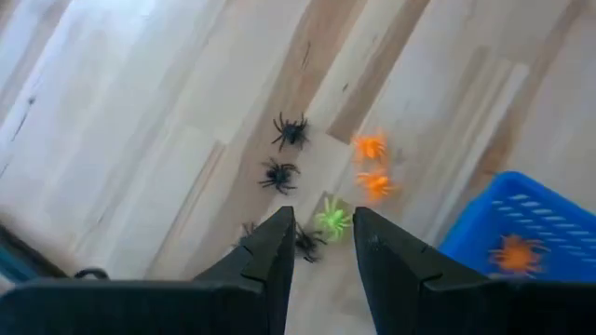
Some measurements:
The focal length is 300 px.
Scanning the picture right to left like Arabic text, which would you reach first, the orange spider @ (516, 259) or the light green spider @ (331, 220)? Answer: the orange spider
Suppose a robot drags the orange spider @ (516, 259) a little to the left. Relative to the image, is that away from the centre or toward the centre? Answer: toward the centre
